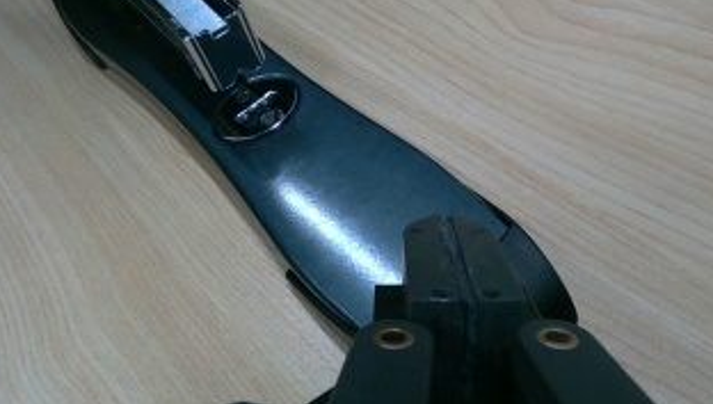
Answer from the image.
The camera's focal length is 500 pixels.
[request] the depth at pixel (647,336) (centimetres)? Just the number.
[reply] 11.0
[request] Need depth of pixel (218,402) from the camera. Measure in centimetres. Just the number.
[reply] 12.4
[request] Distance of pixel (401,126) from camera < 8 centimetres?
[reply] no
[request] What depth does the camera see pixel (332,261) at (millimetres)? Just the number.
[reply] 119
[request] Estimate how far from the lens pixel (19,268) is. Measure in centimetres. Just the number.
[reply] 16.1
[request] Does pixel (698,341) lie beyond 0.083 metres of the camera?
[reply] yes
